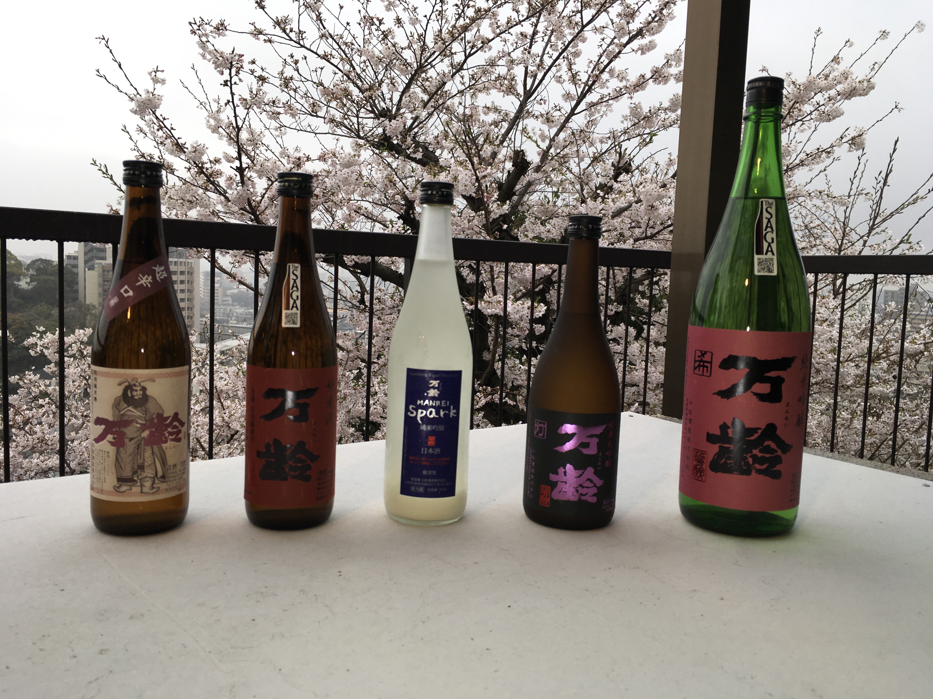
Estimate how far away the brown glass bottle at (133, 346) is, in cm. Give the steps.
Endpoints: (145, 160), (138, 534)
Actual span: about 31.1 cm
Span in the image = sqrt((145 - 138)^2 + (534 - 160)^2) = 374 px
Focal length: about 780 px
Depth = focal length * actual span / span in the image = 780 * 31.1 / 374 = 64.9 cm
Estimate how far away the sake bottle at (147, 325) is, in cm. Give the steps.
Endpoints: (140, 160), (140, 534)
Actual span: about 31.0 cm
Span in the image = 534 - 160 = 374 px
Depth = focal length * actual span / span in the image = 780 * 31.0 / 374 = 64.7 cm
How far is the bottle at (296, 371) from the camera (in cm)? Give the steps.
Endpoints: (296, 171), (289, 529)
Actual span: about 30.9 cm
Span in the image = sqrt((296 - 289)^2 + (529 - 171)^2) = 358 px
Depth = focal length * actual span / span in the image = 780 * 30.9 / 358 = 67.3 cm
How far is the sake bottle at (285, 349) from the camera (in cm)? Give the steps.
Endpoints: (296, 171), (290, 529)
Actual span: about 31.0 cm
Span in the image = sqrt((296 - 290)^2 + (529 - 171)^2) = 358 px
Depth = focal length * actual span / span in the image = 780 * 31.0 / 358 = 67.5 cm
